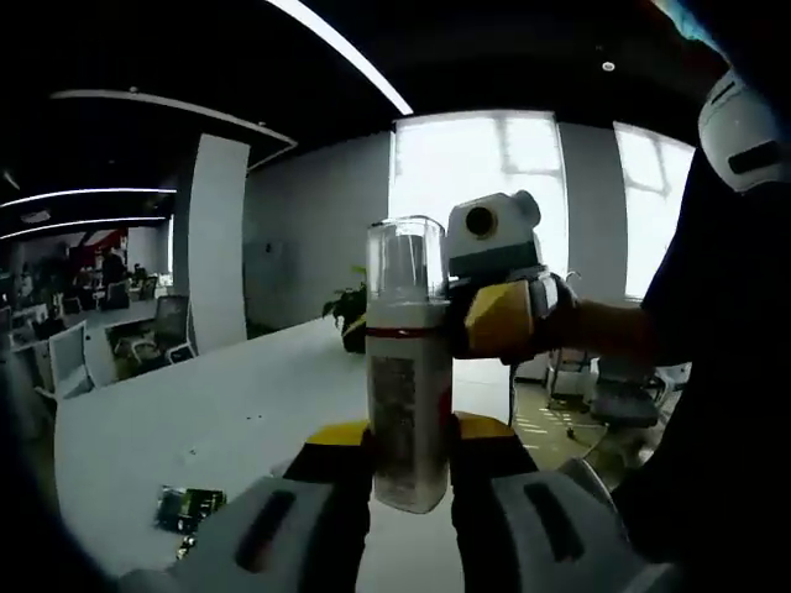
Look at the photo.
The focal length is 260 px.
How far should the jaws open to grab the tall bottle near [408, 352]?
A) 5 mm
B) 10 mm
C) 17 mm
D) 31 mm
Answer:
D)
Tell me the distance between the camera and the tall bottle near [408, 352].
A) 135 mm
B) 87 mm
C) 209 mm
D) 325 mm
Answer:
B)
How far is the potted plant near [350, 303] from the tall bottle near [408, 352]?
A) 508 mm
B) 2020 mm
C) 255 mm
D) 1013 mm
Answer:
D)
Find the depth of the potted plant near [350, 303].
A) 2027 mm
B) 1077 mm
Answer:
B)
